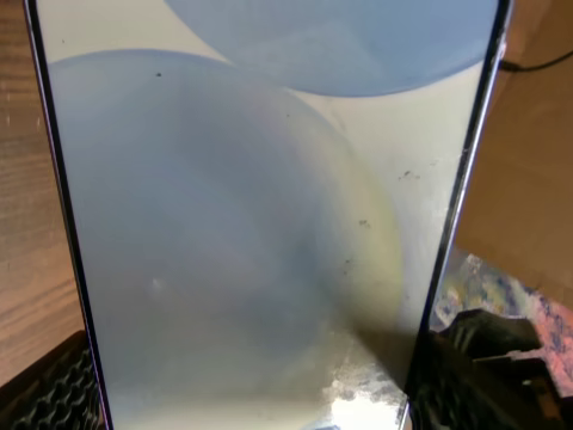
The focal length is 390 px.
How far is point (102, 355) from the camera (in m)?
0.080
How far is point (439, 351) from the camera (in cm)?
7.5
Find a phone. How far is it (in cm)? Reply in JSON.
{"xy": [264, 123], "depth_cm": 6.7}
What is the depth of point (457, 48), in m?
0.061
